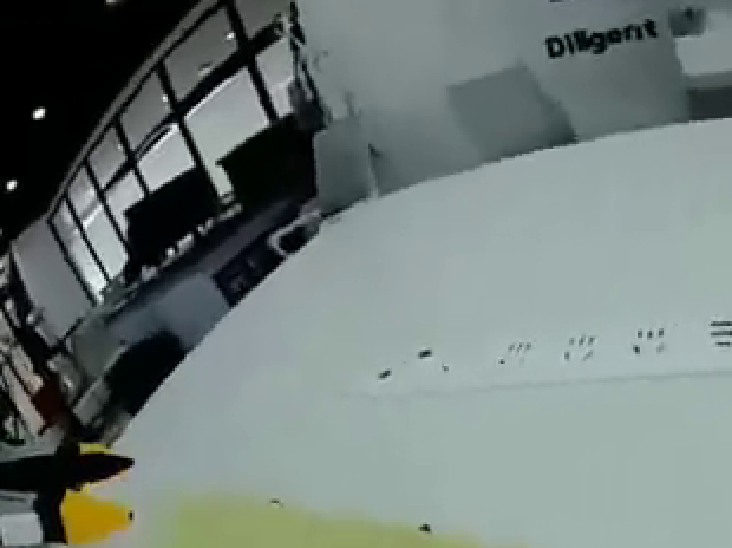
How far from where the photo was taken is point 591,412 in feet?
0.609

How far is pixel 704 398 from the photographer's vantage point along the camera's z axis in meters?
0.174

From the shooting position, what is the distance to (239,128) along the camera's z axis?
2.130 meters

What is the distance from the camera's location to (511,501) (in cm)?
16.1

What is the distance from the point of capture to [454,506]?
167 millimetres

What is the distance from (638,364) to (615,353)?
13 mm

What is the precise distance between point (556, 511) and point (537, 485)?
0.013 m

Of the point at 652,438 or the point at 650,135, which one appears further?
the point at 650,135

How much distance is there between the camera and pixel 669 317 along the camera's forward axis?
0.222m

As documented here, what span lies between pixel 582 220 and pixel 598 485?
0.213 m

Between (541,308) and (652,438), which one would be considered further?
(541,308)

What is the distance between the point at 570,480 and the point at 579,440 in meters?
0.020

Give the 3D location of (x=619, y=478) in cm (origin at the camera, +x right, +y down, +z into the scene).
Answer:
(9.3, 7.6, 15.6)

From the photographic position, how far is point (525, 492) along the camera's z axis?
163mm

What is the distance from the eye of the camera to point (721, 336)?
0.661ft

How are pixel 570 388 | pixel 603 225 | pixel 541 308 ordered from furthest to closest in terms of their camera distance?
pixel 603 225 → pixel 541 308 → pixel 570 388

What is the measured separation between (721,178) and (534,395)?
12.63 inches

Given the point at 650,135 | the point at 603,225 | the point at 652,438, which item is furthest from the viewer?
the point at 650,135

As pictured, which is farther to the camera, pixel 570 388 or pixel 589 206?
pixel 589 206

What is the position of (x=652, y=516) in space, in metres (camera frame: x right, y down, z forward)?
(0.098, 0.085, 0.138)

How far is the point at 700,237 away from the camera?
28.2 centimetres

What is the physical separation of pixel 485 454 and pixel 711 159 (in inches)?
15.99

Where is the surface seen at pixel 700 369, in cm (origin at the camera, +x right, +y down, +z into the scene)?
(15.2, 4.0, 18.8)
